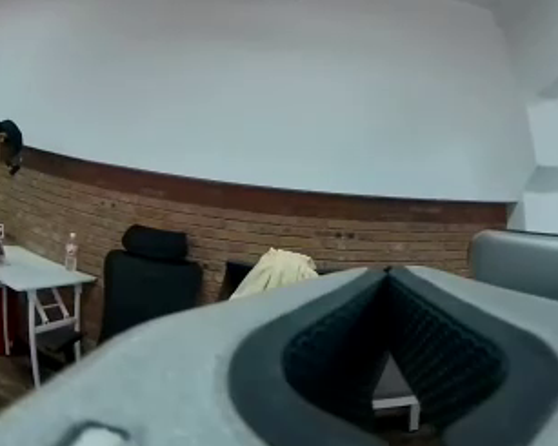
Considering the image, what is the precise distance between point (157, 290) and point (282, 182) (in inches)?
35.30

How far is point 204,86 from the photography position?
1627 millimetres

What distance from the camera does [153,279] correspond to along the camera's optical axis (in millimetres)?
1603

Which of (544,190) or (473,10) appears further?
(473,10)

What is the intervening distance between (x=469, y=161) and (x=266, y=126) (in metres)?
1.276

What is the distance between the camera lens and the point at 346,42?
1.509 m

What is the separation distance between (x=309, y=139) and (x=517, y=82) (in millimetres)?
1596

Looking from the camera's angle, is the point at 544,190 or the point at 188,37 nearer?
the point at 544,190

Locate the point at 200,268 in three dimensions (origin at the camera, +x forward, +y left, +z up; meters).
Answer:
(1.718, 0.448, -0.264)

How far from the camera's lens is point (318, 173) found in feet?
4.978

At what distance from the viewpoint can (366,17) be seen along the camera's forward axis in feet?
4.906

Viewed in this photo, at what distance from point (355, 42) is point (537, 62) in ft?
4.305

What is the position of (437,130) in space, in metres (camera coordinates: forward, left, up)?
(1.416, -0.946, 0.542)

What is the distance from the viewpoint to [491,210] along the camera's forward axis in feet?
4.811

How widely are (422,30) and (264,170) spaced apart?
4.906 feet

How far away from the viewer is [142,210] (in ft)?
5.889

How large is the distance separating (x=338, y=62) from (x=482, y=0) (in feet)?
4.792

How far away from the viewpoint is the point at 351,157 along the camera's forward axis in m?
1.491

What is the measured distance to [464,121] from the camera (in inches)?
54.62

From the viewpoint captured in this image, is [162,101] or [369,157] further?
[162,101]

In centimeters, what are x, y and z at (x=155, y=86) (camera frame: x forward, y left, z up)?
(167.2, 83.6, 79.3)
